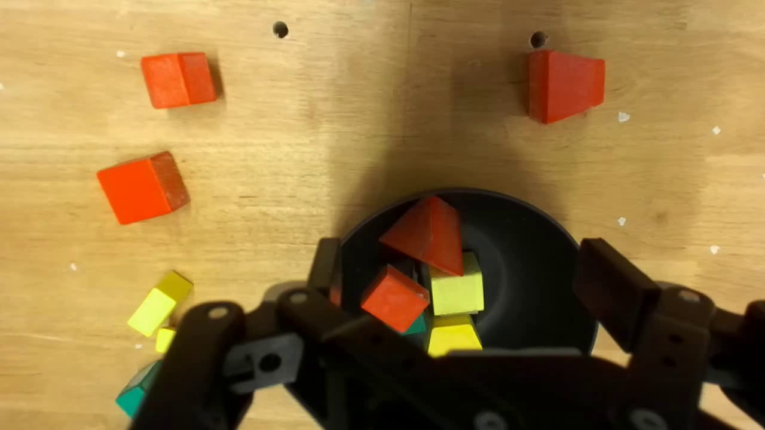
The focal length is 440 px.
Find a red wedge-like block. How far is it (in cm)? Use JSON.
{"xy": [432, 235], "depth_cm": 26.5}
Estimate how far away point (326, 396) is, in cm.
10.0
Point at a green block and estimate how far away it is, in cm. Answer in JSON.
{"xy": [417, 324], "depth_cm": 29.0}
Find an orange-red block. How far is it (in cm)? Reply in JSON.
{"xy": [395, 300], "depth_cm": 26.4}
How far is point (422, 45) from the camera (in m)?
0.273
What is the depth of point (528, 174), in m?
0.298
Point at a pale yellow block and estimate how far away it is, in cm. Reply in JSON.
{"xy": [458, 294], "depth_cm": 28.9}
